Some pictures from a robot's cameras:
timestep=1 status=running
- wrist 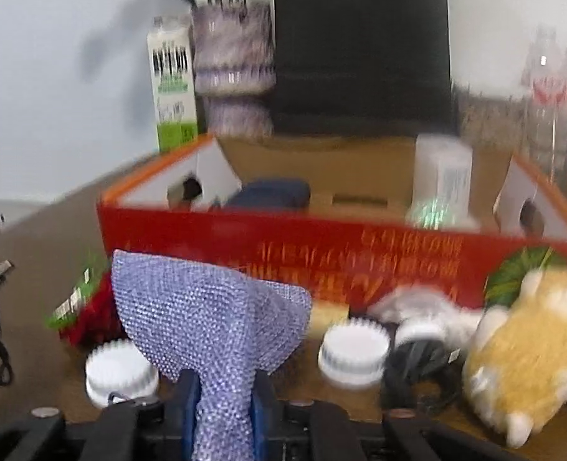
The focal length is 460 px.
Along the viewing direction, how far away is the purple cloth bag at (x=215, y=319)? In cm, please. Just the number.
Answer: 14.0
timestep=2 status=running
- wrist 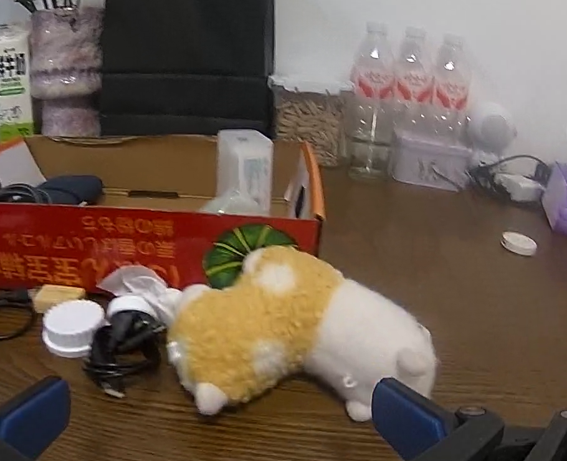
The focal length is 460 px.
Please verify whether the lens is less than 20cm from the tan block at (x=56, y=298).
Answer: No
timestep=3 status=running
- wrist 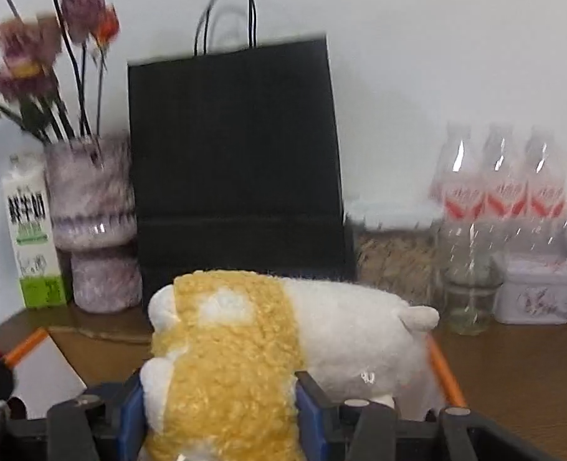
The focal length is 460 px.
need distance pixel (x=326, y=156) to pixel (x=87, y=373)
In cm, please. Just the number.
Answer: 34.0
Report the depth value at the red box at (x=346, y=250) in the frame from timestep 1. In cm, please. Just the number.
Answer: 27.6
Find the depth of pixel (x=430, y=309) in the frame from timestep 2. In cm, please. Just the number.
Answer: 33.8
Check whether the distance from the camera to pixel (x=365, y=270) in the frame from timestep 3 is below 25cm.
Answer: No
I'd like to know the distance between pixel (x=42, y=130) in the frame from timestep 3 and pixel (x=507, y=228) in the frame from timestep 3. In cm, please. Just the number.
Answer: 63.3
